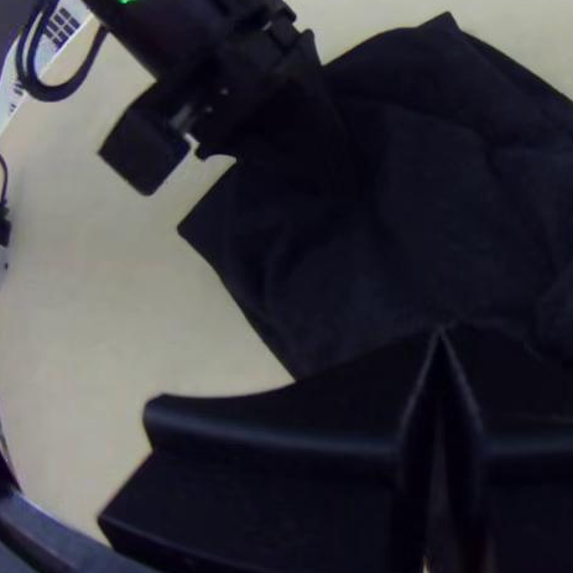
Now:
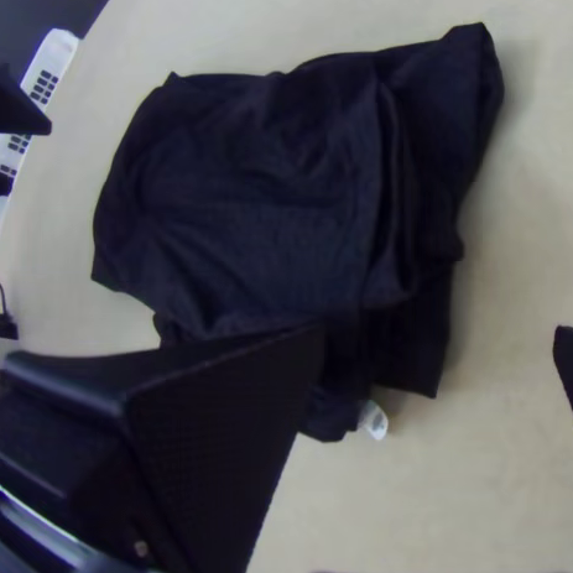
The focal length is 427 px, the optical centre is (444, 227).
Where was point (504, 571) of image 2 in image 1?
out of view
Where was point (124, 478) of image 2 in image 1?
on the gripper
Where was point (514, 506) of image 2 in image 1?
out of view
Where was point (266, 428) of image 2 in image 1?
on the gripper
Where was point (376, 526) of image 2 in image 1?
out of view
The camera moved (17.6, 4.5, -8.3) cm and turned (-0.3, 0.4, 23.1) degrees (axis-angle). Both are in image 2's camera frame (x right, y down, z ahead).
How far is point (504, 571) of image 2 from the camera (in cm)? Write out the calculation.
In image 1: out of view, so can't triangulate
Depth by eye ≈ 17.3 cm
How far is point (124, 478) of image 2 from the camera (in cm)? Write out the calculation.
In image 1: it moves with the camera, so can't triangulate
Depth by eye ≈ 3.3 cm
